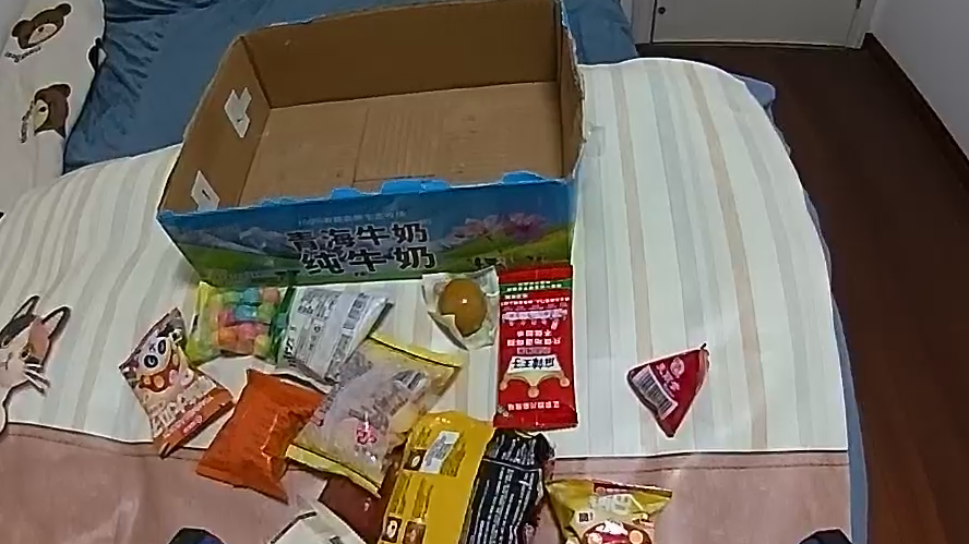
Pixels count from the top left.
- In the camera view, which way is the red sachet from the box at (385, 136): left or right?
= right
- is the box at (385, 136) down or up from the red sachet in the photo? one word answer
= up
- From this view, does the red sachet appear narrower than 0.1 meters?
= Yes.
